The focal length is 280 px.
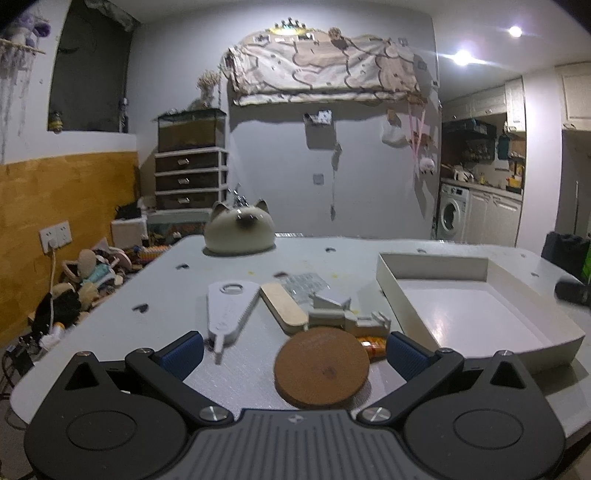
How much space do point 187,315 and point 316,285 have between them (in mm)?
220

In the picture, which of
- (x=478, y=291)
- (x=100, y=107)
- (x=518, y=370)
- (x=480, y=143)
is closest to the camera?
(x=518, y=370)

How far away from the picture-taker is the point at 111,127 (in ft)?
3.75

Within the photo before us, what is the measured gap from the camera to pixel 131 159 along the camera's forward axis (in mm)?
1292

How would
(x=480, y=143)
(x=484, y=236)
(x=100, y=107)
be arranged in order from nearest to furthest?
(x=100, y=107) < (x=484, y=236) < (x=480, y=143)

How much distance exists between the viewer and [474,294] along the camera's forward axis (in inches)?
18.23

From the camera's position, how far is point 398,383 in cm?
27.2

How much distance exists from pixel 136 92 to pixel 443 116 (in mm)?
3598

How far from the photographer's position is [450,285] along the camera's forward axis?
50.3 centimetres

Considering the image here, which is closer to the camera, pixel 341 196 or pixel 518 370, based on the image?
pixel 518 370

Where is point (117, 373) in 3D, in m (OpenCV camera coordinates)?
(-0.063, 0.037, 0.078)

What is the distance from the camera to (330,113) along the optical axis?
1.25 meters

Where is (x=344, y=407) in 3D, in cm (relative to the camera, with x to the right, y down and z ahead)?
(4.9, 13.6, 24.6)

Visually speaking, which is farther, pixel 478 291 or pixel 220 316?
pixel 478 291

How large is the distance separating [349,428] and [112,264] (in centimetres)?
121.9

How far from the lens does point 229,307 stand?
395 millimetres

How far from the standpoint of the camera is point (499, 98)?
5.705 ft

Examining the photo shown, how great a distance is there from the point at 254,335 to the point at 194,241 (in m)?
0.51

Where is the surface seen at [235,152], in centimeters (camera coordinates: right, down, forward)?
(-31.9, -62.4, 136.1)

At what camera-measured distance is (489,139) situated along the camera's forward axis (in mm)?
2513

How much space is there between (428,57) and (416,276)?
1433mm

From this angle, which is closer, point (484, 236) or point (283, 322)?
point (283, 322)

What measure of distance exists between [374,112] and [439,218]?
2.50 meters
